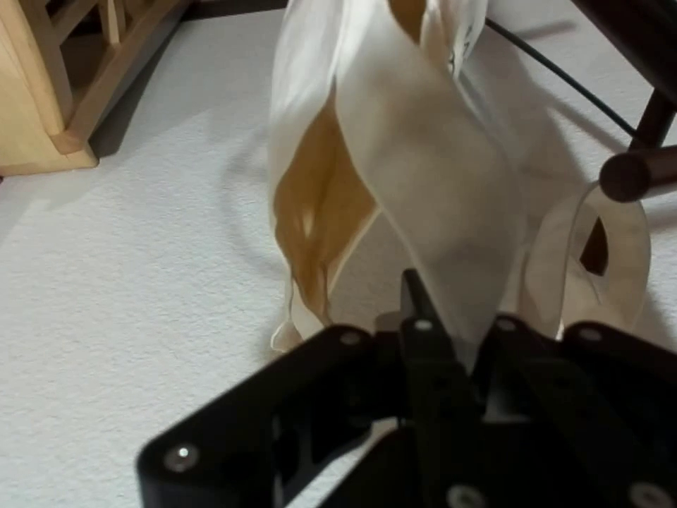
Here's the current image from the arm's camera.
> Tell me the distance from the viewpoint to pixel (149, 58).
Roughly 1.043 metres.
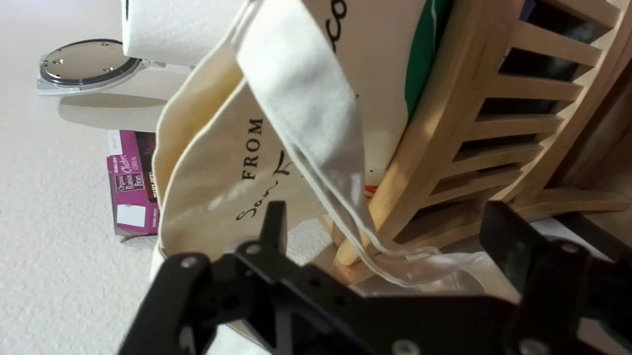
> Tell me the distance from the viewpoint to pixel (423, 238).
Roughly 0.494 metres.
